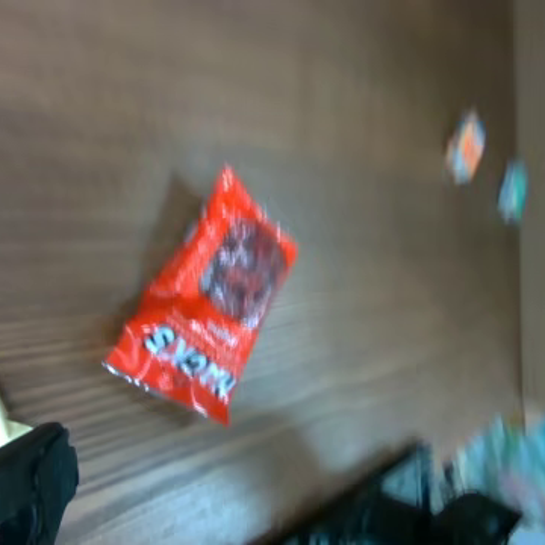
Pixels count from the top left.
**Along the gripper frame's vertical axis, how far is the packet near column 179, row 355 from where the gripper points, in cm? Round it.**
13 cm down

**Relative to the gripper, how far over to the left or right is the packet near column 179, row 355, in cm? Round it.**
10 cm left

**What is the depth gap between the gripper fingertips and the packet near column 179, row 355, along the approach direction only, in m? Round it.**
0.21 m

